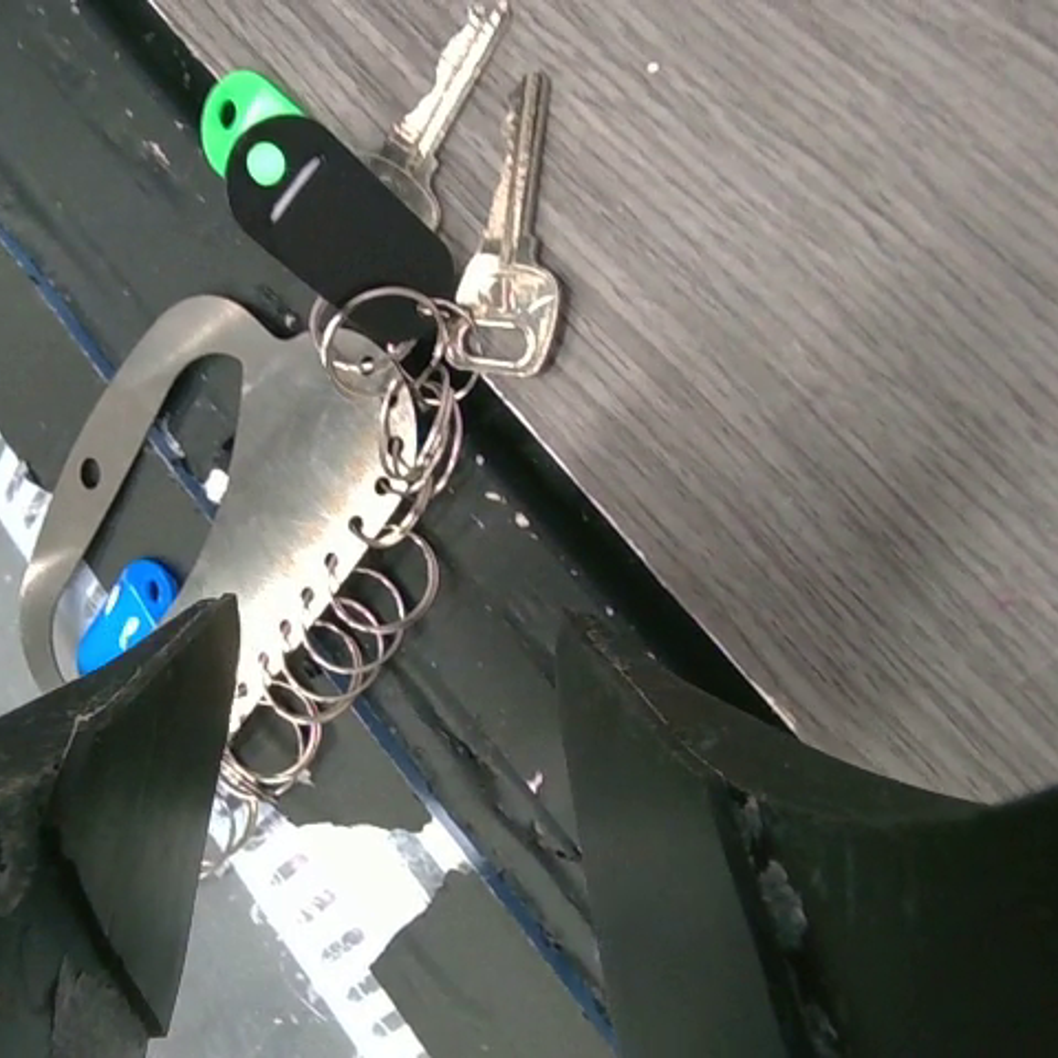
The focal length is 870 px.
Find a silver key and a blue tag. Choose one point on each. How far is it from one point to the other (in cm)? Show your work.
Silver key: at (510, 296), depth ~ 15.7 cm
Blue tag: at (144, 594), depth ~ 21.4 cm
Offset in the image plane ~ 10.2 cm
Depth offset = 21.4 - 15.7 = 5.7 cm
Total distance = sqrt(offset in the image plane**2 + depth offset**2) = sqrt(10.2**2 + 5.7**2) = 11.7 cm
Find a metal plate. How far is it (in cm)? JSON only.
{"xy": [305, 468], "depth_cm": 18.2}
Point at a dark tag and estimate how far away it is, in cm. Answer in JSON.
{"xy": [305, 197], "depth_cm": 14.4}
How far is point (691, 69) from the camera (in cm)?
13.7
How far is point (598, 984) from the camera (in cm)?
17.2
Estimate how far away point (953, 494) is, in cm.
12.8
